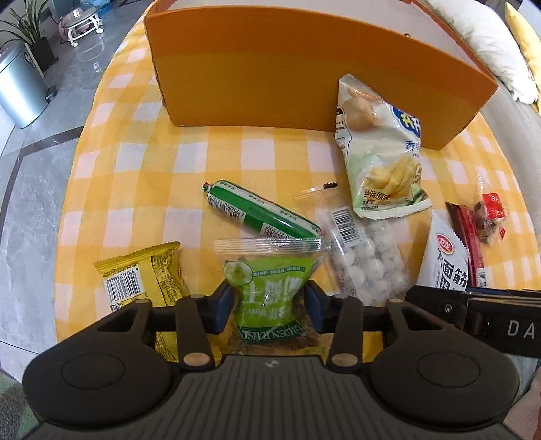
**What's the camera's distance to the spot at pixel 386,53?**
About 13.0 cm.

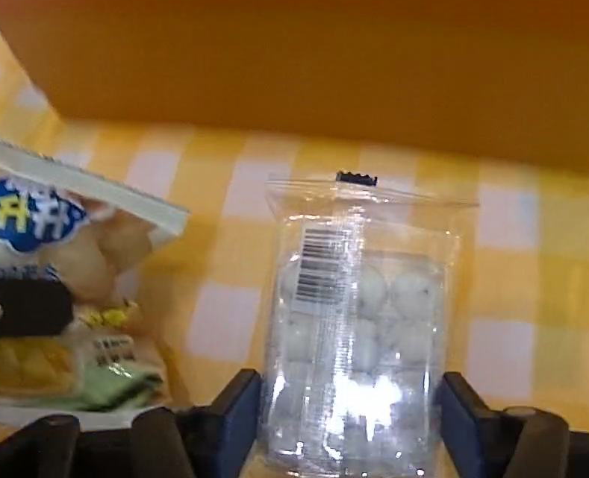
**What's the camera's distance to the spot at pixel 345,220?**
About 14.5 cm.

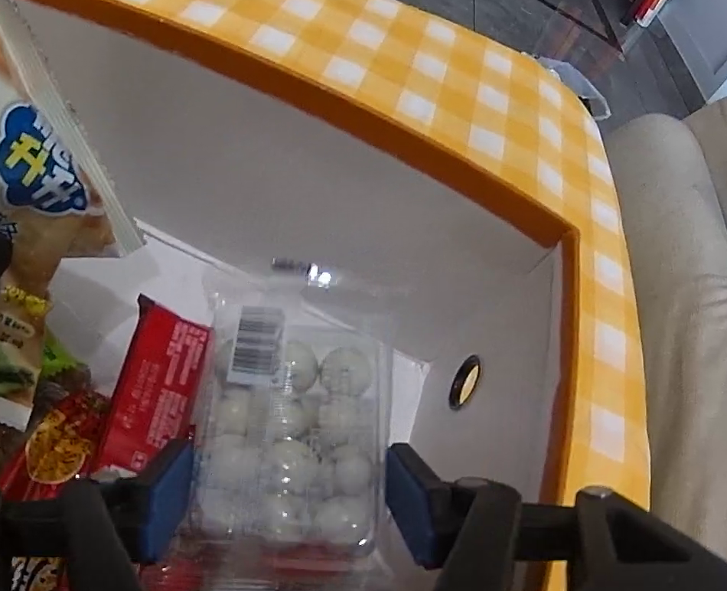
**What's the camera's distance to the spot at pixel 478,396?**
About 20.5 cm.

